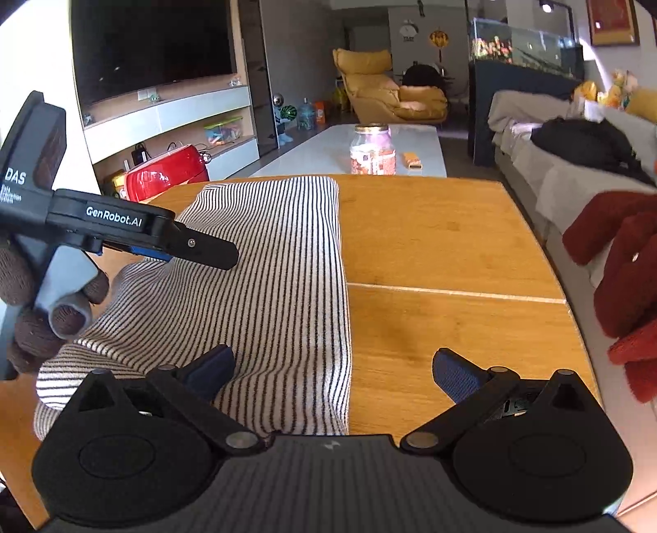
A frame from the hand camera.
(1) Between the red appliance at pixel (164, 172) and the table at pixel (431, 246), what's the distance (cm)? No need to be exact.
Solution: It's about 73 cm.
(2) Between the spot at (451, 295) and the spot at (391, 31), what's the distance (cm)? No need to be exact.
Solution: It's about 625 cm.
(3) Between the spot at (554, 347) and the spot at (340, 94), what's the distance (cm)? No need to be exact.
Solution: It's about 606 cm.
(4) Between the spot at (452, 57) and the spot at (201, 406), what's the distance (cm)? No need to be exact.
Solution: It's about 624 cm.
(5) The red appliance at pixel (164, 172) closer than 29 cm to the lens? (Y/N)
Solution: N
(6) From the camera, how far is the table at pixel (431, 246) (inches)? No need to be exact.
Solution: The camera is 10 in from the table at pixel (431, 246).
